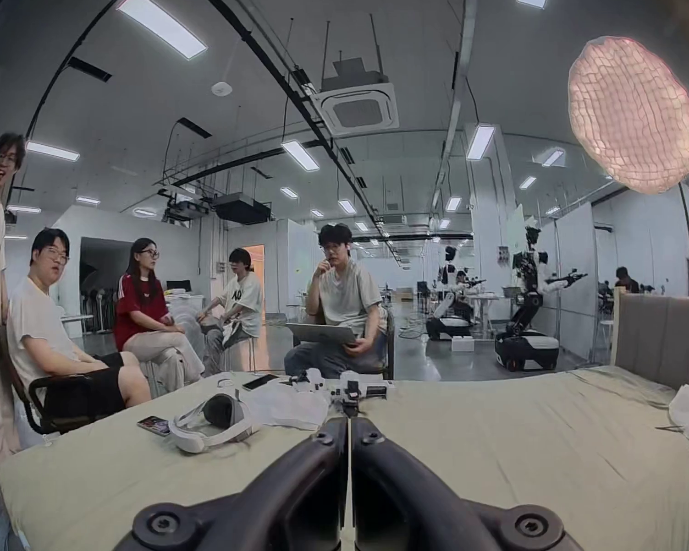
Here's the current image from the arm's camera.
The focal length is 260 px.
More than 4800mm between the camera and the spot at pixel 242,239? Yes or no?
yes
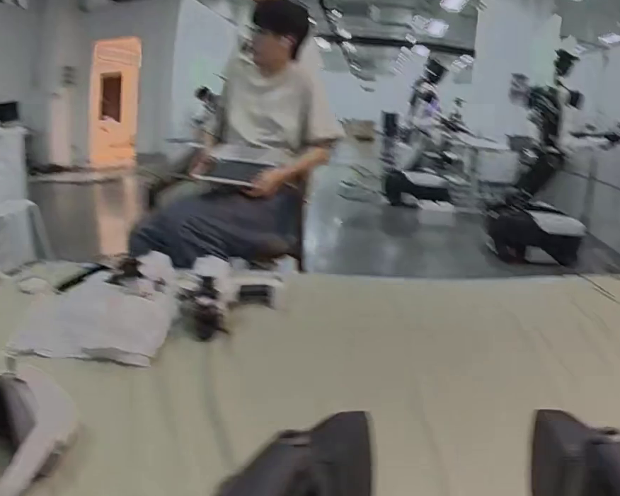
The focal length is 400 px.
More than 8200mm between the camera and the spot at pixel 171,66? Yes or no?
no
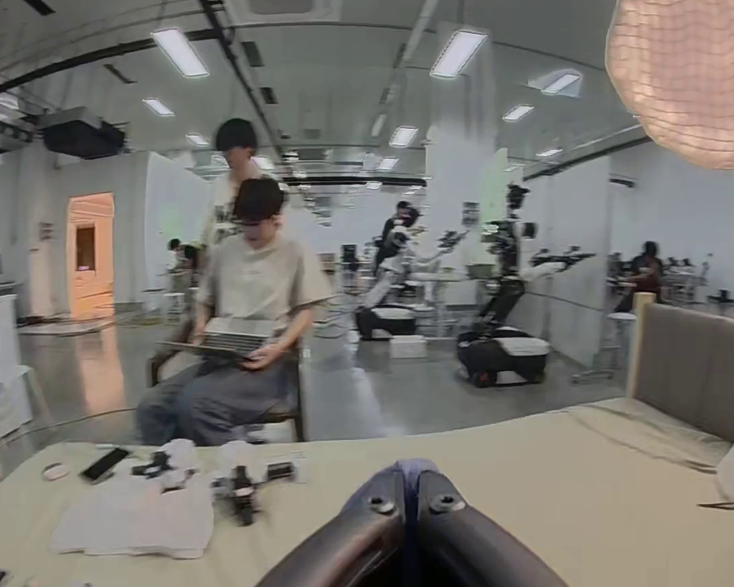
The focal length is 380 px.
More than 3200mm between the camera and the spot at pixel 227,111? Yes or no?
yes
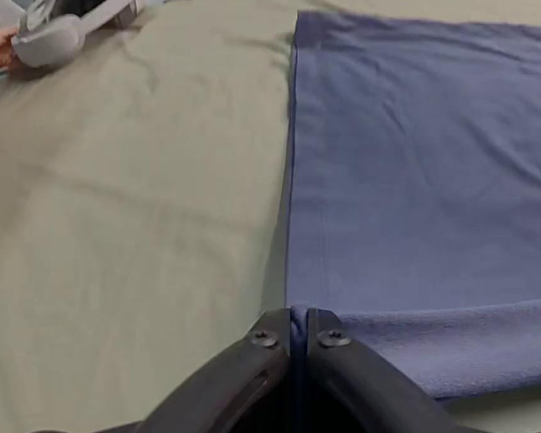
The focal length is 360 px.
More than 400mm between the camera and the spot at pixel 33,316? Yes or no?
no
